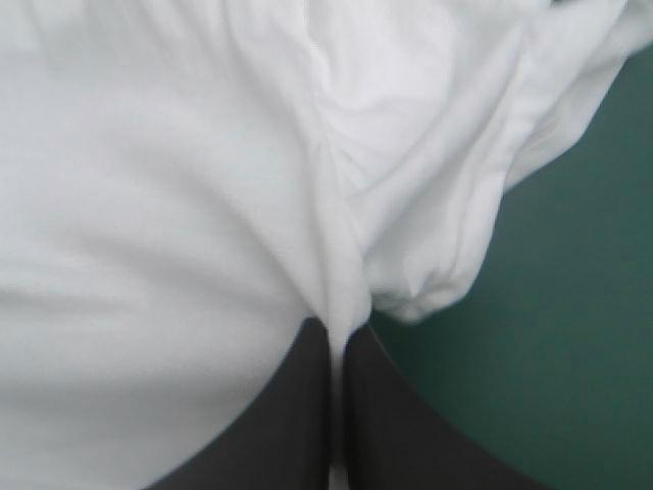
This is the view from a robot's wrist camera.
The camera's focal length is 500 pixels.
Depth to the spot at x=391, y=415, please. Use a full sentence.
Answer: The spot at x=391, y=415 lies at roughly 7.7 centimeters from the camera.
Farther one, the spot at x=293, y=378 or the spot at x=208, y=457? Use a full sentence.
Answer: As for the spot at x=293, y=378 and the spot at x=208, y=457, the farther away is the spot at x=293, y=378.
How far do you reckon the spot at x=524, y=203 is from the spot at x=393, y=440? Use a full sentence.
Answer: The spot at x=393, y=440 lies at a distance from the spot at x=524, y=203 of about 18.2 centimeters.
How far is it from the spot at x=391, y=415 over to the spot at x=414, y=334? Use a full sentence.
Answer: The distance from the spot at x=391, y=415 to the spot at x=414, y=334 is 16.0 centimeters.
Nearer to camera: the spot at x=230, y=444, or the spot at x=524, y=203? Use a full sentence.
Answer: Looking at the spot at x=230, y=444 and the spot at x=524, y=203, what sits nearer the lens is the spot at x=230, y=444.
Depth reading at the spot at x=393, y=440? Use a full sentence.
Answer: From where the picture was taken, the spot at x=393, y=440 is about 7.0 centimeters away.
Give me the depth of the spot at x=414, y=334. Use a full sentence.
Answer: The range from the camera to the spot at x=414, y=334 is 23.2 centimeters.
